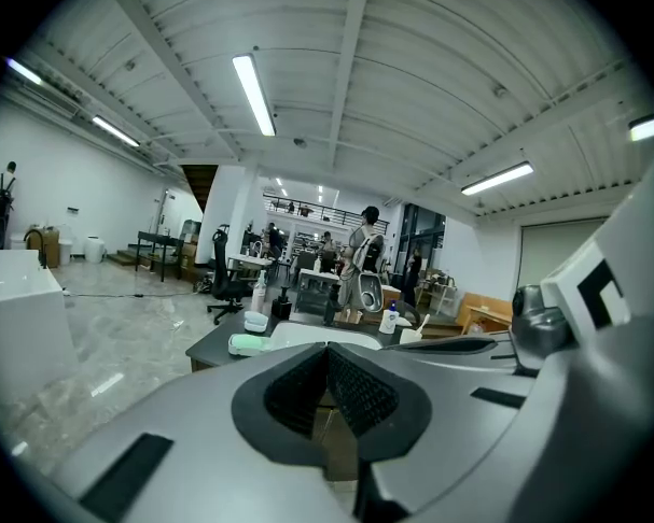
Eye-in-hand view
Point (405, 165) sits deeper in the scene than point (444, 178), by 1.0 ft.
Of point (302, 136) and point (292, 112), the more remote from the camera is point (302, 136).
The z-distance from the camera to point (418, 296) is 14.5 ft.
